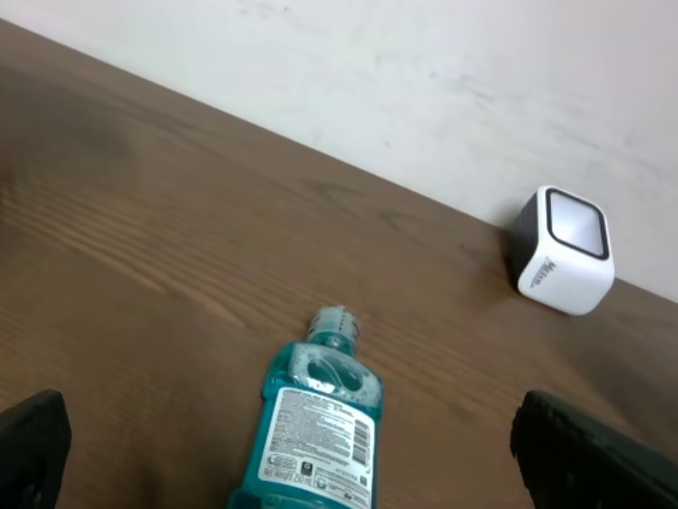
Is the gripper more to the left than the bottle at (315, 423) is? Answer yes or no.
yes
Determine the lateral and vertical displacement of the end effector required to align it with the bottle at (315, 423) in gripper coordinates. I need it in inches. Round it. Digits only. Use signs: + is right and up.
1, -4
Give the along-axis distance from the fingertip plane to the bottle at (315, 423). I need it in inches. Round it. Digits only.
4
